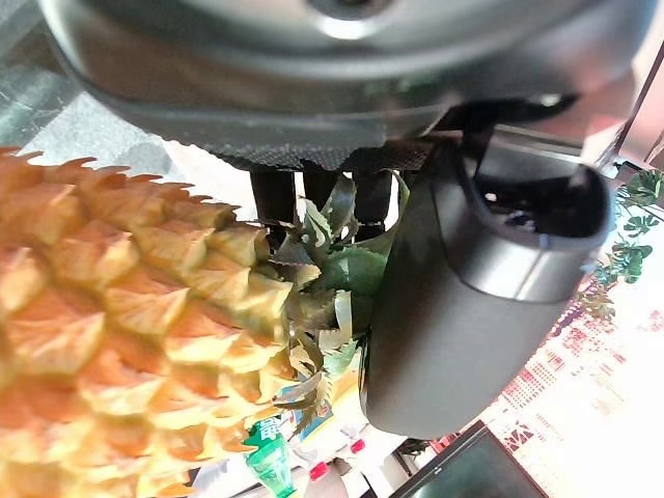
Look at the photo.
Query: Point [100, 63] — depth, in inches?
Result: Estimated at 1.9 in.
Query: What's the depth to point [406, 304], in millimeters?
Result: 66 mm, roughly.
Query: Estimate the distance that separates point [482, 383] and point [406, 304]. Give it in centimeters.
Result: Looks like 2.6 cm.
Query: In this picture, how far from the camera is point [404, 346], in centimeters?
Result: 7.0 cm or so.
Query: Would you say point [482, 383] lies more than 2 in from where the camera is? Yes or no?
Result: Yes.
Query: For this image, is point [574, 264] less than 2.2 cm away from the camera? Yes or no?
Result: No.
